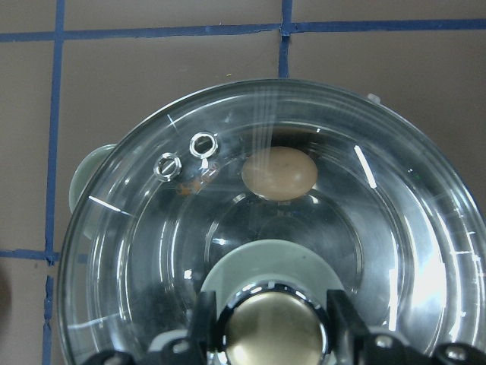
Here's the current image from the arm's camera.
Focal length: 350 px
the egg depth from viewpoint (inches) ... 11.0
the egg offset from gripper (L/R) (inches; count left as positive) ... -0.6
